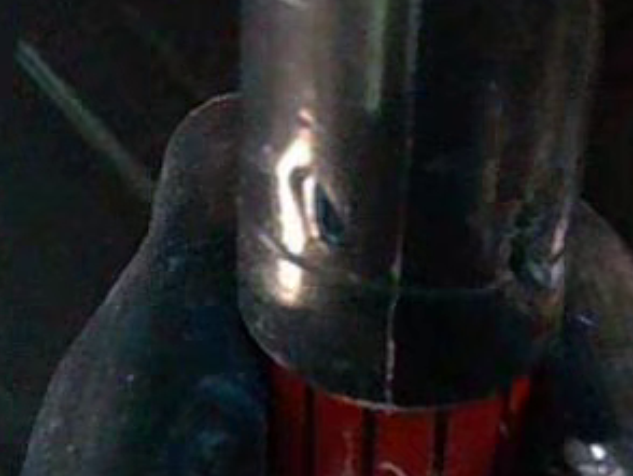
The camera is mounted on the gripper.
[INFO] the point at <85, 350> depth estimate: 6.4 cm.
[INFO] the point at <156, 332> camera distance: 6.2 cm.
[INFO] depth reading for the point at <511, 313>: 5.9 cm.
